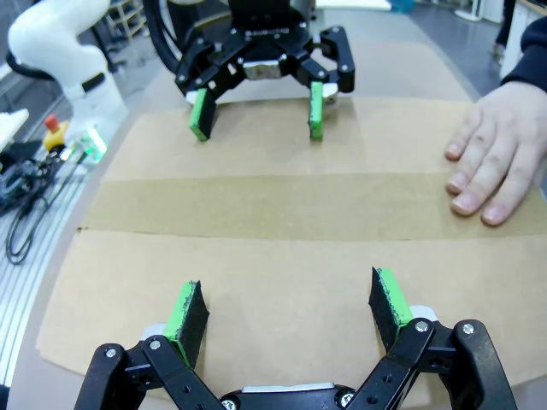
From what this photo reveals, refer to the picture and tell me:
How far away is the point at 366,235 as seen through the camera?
17.1cm

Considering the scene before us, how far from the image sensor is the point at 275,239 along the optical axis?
0.176m

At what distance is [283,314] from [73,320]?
12.5 centimetres

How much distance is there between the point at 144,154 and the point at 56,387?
0.805ft

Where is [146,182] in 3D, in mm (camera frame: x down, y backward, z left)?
(-22, -218, 95)

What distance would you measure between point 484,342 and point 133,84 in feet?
9.659

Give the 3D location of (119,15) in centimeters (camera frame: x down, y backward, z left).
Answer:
(-220.1, -270.5, 173.4)

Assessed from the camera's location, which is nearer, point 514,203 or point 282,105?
point 514,203

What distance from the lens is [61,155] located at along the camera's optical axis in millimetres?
631

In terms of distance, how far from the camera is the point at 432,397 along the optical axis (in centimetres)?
10.9

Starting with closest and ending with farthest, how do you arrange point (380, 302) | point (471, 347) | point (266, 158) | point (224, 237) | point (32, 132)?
point (471, 347) < point (380, 302) < point (224, 237) < point (266, 158) < point (32, 132)

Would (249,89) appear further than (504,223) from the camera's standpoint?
Yes

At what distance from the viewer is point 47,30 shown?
344 mm

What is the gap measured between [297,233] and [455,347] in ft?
0.360

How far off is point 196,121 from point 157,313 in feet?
0.471

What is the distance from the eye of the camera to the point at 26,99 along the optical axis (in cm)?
252.5

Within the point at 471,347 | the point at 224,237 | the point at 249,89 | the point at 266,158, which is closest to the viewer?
the point at 471,347

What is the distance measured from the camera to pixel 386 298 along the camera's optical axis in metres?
0.114

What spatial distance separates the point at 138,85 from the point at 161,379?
9.227 feet

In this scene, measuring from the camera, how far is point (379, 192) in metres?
0.189

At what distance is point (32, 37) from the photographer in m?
0.329

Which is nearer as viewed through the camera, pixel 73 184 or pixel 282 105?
pixel 282 105

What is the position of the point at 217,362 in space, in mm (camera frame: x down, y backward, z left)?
(72, -135, 27)
